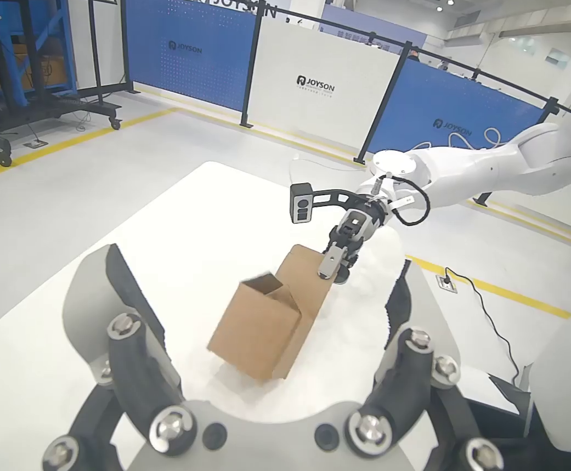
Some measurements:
From this vantage point, how far off is the point at 439,103 (millimeters)? Just the number.
Answer: 2678
Where along the depth axis is the carton at pixel 261,329, counting from the camera (millimeters)? Just the number.
Answer: 279
what depth is the point at 378,322 at
I need it in millimeters. Just the number.
Answer: 466
